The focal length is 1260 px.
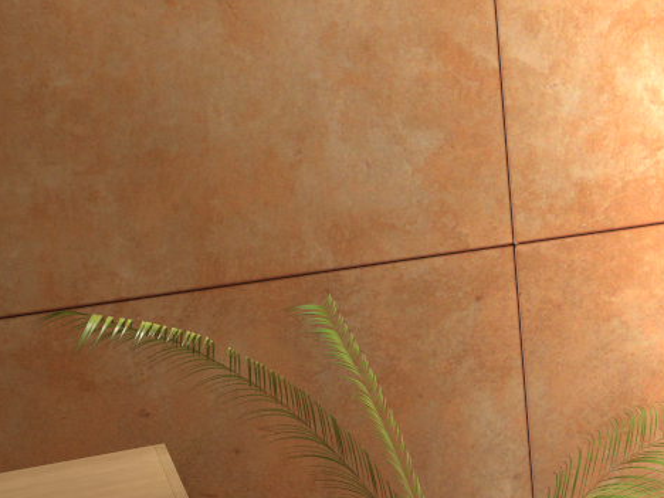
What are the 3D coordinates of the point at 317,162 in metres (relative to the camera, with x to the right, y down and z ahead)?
(-0.03, -0.17, 2.45)

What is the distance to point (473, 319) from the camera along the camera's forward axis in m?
2.58

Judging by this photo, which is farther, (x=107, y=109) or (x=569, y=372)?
(x=569, y=372)

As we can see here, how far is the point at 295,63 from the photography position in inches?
95.1

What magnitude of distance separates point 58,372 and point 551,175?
41.0 inches

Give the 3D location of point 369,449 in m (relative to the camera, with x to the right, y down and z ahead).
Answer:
(0.08, 0.40, 2.56)

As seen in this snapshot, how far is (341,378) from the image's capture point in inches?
99.3

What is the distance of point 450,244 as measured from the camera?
254 centimetres

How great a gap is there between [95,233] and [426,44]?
73cm

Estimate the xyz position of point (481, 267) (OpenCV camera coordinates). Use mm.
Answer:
(307, 38, 2565)

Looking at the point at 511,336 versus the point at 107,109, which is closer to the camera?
the point at 107,109

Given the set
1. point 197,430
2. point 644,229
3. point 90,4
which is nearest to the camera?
point 90,4

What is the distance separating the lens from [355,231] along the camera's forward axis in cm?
249

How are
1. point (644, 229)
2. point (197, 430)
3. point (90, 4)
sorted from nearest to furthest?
point (90, 4) → point (197, 430) → point (644, 229)

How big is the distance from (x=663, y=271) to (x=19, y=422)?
4.40 feet

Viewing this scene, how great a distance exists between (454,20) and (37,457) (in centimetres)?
115

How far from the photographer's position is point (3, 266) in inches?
92.0

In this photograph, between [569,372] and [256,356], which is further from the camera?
[569,372]

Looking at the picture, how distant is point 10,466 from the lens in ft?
7.83

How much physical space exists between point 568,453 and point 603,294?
0.35 metres

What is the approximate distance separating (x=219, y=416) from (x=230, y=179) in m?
0.46

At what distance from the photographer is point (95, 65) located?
233 centimetres

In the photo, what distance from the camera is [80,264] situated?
237cm
